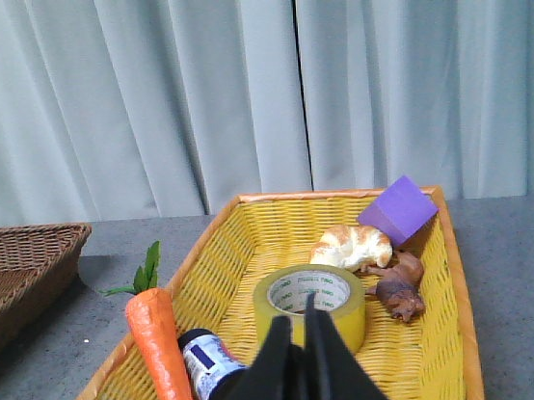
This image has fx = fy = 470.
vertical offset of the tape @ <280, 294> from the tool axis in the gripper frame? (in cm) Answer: down by 17.3
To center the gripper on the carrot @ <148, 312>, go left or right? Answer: left
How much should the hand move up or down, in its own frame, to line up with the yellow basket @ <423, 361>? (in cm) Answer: down by 19.3
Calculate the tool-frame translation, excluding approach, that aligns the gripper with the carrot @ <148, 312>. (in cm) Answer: left by 12.8, down by 14.6
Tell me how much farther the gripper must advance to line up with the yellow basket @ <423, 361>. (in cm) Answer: 25.2
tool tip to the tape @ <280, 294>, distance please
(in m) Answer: 0.377
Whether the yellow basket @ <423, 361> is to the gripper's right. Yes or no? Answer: yes
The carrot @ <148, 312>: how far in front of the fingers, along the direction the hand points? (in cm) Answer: 25.5
